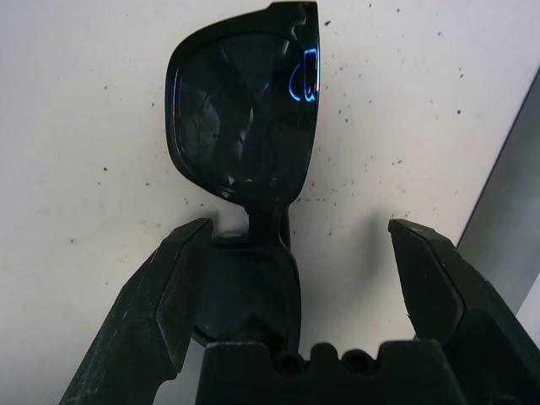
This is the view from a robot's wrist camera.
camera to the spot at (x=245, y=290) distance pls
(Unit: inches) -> 5.4 in.
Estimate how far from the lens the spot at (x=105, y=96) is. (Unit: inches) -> 4.4 in.
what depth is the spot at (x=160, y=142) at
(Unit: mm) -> 120 mm.
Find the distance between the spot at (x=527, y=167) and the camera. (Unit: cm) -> 13.5 cm.
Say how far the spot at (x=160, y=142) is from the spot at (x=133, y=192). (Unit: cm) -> 2.2 cm.
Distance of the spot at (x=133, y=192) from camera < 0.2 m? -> Yes.
